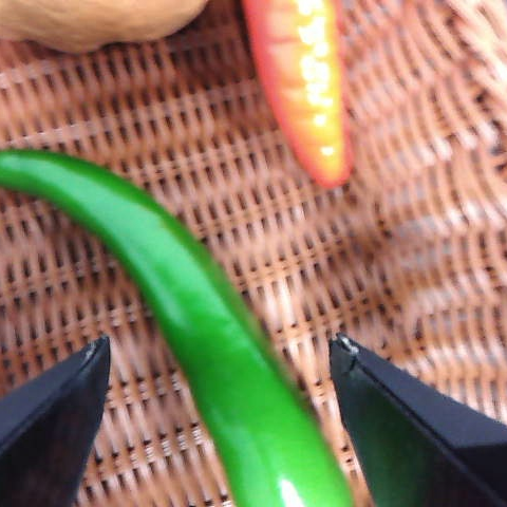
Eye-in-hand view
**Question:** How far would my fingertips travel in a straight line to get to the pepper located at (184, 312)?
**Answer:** About 2.2 cm.

